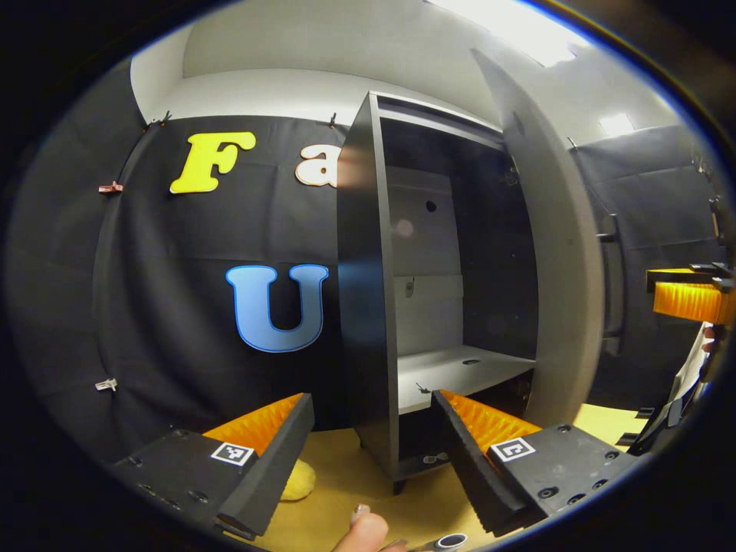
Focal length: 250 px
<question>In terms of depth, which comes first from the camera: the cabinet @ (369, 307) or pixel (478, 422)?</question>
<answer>Pixel (478, 422).</answer>
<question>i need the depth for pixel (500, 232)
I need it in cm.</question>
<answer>About 55.3 cm.</answer>
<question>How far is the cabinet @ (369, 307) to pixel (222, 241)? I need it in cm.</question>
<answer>About 55.8 cm.</answer>
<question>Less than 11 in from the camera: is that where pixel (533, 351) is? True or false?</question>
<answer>False.</answer>
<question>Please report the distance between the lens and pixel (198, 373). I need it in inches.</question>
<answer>About 22.5 in.</answer>
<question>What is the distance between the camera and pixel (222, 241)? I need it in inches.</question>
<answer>About 25.8 in.</answer>
